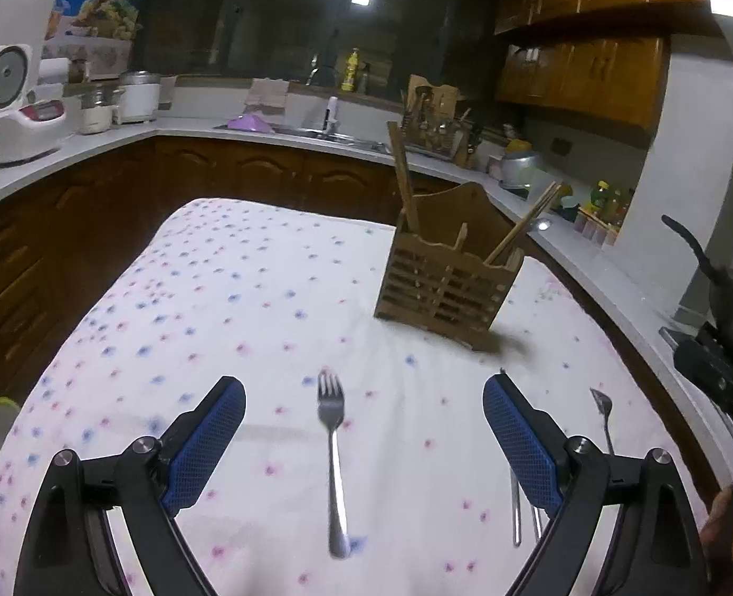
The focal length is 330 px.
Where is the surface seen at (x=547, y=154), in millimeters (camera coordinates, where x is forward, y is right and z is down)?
(1528, 1043, -811)

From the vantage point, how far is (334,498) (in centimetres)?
20.3

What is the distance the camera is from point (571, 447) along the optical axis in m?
0.07

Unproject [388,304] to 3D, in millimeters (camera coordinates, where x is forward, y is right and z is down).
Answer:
(394, 27, 8)

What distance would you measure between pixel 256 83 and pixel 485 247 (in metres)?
1.69

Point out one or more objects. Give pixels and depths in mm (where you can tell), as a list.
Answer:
- rice cooker [13, 101]
- flowered white tablecloth [219, 286]: 373 mm
- spork [602, 413]: 330 mm
- wooden utensil holder [446, 281]: 360 mm
- steel fork [332, 450]: 239 mm
- sink [319, 133]

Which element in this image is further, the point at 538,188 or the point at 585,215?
the point at 538,188

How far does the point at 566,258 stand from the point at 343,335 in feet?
2.07

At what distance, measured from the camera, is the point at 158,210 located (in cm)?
126.3

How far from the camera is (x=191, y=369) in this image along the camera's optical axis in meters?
0.26

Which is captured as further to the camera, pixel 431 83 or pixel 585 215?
pixel 431 83

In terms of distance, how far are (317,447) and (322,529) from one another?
0.229 feet

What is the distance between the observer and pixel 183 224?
482 mm

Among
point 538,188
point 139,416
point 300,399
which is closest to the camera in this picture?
point 139,416

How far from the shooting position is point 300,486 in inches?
8.06

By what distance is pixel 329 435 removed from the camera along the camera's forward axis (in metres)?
0.25

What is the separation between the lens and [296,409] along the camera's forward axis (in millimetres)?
263

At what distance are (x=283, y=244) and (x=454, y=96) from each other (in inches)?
59.17
